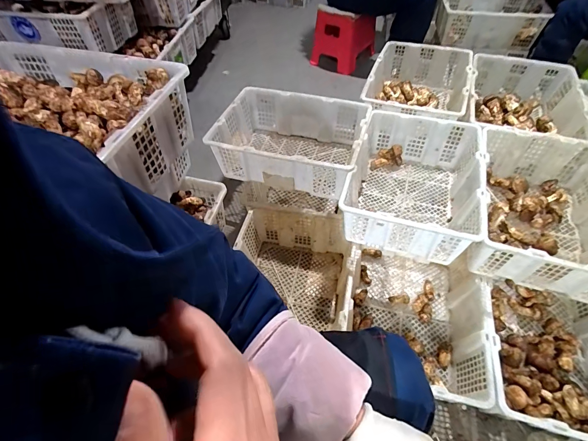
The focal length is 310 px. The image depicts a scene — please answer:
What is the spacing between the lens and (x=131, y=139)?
513mm

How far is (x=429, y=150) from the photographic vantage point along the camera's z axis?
1.095 m

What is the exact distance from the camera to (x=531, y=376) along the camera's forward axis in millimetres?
829

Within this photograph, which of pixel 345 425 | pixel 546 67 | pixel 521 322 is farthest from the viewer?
pixel 546 67

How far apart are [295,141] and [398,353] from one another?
0.957m

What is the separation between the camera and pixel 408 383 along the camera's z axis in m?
0.394

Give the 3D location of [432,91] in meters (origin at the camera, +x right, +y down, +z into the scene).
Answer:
(0.617, -0.573, 1.394)

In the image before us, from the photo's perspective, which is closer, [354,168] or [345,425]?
[345,425]

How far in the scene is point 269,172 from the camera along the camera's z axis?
3.315ft

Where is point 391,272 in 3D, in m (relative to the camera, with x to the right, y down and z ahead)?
(0.328, 0.176, 1.054)

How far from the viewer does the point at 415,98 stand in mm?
1344

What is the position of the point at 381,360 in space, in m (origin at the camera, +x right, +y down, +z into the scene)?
(0.113, 0.181, 0.406)

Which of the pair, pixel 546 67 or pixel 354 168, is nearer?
pixel 354 168

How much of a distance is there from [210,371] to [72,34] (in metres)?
1.442

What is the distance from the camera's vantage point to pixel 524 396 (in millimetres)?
795

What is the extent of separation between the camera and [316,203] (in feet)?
4.056

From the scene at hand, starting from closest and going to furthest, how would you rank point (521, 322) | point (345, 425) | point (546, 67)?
point (345, 425) < point (521, 322) < point (546, 67)

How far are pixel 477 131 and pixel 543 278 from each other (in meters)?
0.470

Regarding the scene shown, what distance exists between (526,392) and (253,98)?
4.009 ft

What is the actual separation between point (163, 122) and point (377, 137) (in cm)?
77.1

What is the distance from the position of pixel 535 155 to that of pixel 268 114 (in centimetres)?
92.2

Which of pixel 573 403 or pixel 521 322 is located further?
pixel 521 322

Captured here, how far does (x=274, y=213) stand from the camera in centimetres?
101.2
